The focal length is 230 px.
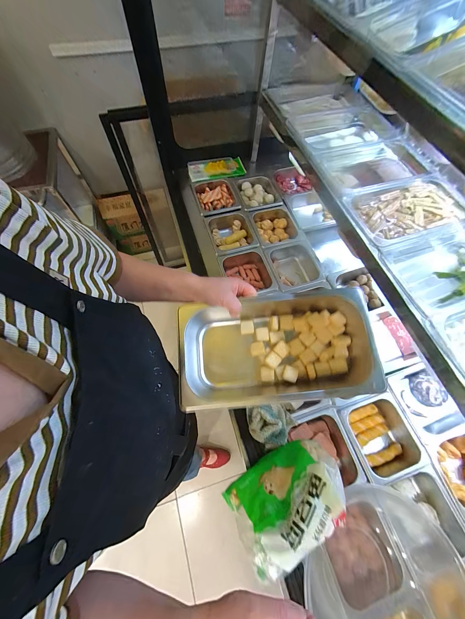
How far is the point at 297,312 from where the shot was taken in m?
0.44

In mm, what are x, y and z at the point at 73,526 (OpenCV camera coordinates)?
(-127, 174, 181)

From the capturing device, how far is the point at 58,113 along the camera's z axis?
100.5 centimetres

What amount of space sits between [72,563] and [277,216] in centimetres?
96.2

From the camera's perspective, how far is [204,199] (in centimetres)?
89.6

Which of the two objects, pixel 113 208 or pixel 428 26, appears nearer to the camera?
pixel 428 26

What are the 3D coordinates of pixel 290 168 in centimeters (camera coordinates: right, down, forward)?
(24.6, -60.1, 96.7)

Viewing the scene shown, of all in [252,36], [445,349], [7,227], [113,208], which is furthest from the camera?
[113,208]

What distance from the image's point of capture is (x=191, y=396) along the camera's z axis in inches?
13.91

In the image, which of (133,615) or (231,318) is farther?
(231,318)

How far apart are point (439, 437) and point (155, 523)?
122.8 cm

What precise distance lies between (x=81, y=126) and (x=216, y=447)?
1.70 metres

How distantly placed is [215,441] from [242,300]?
1.15m

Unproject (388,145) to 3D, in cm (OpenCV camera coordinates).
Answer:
(50.1, -52.5, 72.7)

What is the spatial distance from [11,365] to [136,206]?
1.40 meters

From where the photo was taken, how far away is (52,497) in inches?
6.88

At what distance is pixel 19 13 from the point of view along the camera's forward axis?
0.78m

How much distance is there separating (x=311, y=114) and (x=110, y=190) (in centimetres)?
111.4

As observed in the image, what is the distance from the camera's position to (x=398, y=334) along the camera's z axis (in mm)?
736

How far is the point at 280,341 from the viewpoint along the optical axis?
0.41 meters

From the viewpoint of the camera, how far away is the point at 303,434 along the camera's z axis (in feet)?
1.96

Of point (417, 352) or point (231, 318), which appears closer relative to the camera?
point (231, 318)

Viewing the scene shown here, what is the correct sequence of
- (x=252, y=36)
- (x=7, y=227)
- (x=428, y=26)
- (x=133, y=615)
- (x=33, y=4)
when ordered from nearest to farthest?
(x=7, y=227), (x=133, y=615), (x=428, y=26), (x=33, y=4), (x=252, y=36)
